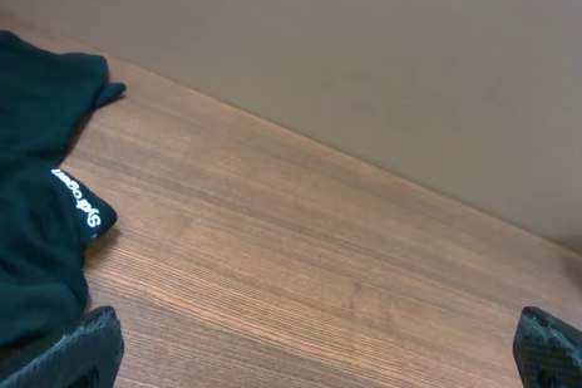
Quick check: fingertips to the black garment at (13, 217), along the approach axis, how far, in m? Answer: Close to 0.147 meters.
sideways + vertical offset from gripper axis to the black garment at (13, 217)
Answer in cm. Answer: Shift 19.4 centimeters left and 5.9 centimeters down.
